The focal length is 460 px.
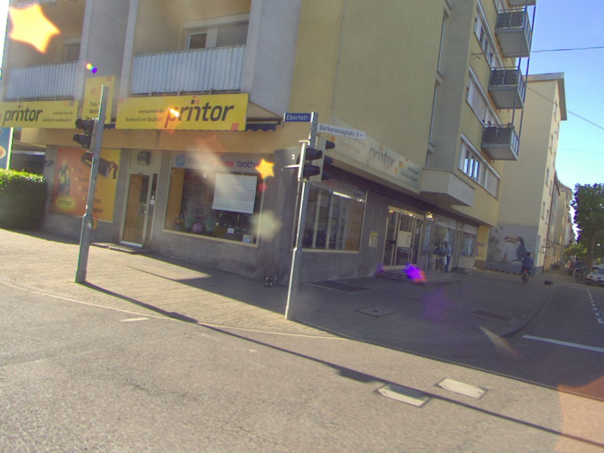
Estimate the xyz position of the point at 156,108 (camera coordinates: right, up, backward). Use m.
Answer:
(-3.44, 2.70, -11.21)

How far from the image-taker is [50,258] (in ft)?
34.6

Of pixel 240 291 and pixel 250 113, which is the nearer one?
pixel 240 291

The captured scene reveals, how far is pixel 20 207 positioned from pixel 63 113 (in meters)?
4.34

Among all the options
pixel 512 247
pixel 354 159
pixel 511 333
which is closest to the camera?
pixel 511 333

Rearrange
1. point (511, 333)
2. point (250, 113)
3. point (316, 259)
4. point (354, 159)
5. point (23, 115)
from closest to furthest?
point (511, 333) → point (250, 113) → point (354, 159) → point (316, 259) → point (23, 115)

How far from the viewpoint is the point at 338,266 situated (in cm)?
1415

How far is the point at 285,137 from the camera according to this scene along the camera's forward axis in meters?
11.0

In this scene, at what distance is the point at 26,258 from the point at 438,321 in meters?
9.02

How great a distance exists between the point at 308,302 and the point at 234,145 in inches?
174

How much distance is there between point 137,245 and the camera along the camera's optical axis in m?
13.8

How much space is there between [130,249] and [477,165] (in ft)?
62.3

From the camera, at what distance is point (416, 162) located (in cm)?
1585

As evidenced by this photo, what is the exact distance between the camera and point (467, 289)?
1792 cm

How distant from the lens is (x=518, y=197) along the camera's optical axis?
37138mm

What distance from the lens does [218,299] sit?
28.9 feet

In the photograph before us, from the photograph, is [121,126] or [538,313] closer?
[121,126]

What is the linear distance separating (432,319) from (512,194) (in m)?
31.2

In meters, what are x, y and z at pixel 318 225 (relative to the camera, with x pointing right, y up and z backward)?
(0.48, 0.02, -13.51)

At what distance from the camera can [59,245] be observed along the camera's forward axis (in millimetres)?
12842

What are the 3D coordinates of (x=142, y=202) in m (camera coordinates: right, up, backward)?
(-5.61, 0.82, -16.63)

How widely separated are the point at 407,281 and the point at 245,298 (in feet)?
28.1

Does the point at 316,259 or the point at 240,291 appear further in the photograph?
the point at 316,259
